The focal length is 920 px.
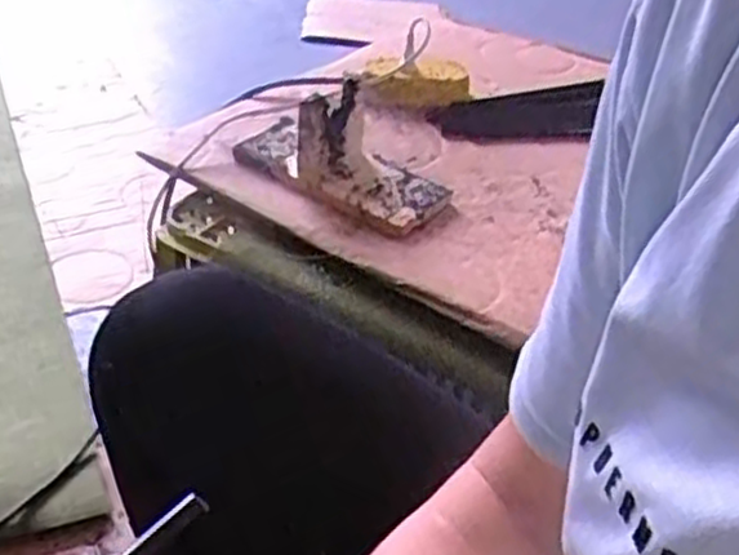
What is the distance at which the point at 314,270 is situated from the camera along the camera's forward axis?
0.759 metres

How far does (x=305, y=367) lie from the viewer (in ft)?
1.958

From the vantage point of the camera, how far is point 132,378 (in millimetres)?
544

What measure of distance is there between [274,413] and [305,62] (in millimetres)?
1445

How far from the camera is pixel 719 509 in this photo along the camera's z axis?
27.0cm

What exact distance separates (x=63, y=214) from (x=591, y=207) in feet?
3.754

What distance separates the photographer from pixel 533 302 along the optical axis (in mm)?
721

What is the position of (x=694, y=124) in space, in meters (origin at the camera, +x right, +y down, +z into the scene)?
(0.101, -0.048, 0.292)

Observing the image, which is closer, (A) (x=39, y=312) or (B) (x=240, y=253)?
(B) (x=240, y=253)

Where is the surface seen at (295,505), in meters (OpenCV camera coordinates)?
(-0.048, 0.149, 0.603)

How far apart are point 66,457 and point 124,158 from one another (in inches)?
27.01

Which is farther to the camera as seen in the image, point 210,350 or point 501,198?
point 501,198

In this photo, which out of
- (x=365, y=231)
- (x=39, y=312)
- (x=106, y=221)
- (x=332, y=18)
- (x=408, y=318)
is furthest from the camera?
(x=332, y=18)

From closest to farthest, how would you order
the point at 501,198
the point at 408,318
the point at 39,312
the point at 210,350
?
1. the point at 210,350
2. the point at 408,318
3. the point at 501,198
4. the point at 39,312

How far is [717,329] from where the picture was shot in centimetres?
27.1

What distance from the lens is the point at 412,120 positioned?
937mm

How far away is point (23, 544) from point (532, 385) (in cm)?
66.5

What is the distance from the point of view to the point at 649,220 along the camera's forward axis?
0.318m

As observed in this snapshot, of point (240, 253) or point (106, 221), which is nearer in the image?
point (240, 253)

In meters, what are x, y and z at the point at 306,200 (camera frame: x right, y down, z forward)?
(-0.056, -0.068, 0.815)

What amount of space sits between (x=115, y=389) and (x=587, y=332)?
29.7 centimetres

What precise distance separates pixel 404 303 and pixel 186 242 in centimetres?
22.3

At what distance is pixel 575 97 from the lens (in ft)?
3.359
